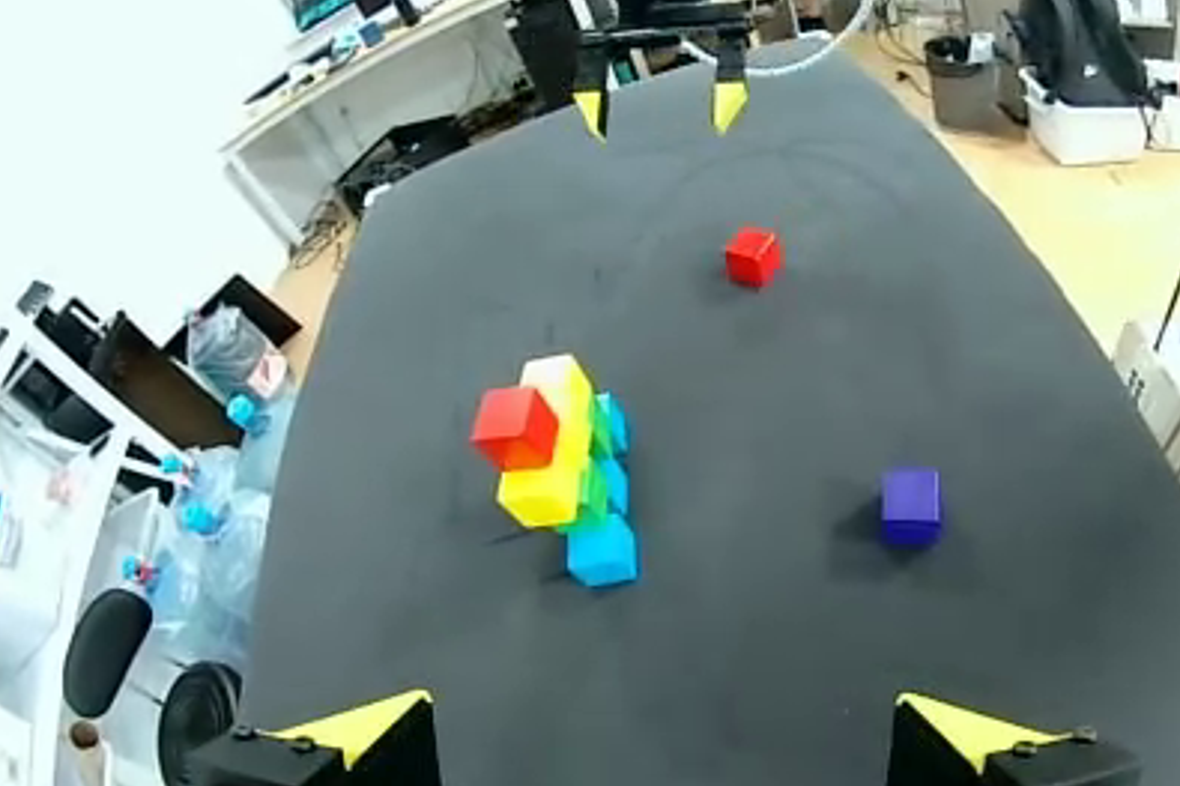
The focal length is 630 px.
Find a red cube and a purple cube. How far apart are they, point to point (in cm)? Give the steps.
Red cube: pixel (515, 428), depth: about 29.1 cm
Purple cube: pixel (912, 491), depth: about 30.7 cm
Gap across the image: about 20.1 cm
Depth gap = 30.7 - 29.1 = 1.6 cm
Total distance = sqrt(gap across the image^2 + depth gap^2) = sqrt(20.1^2 + 1.6^2) = 20.2 cm
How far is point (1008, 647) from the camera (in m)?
0.278
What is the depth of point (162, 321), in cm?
185.3
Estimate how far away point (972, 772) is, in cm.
7.4
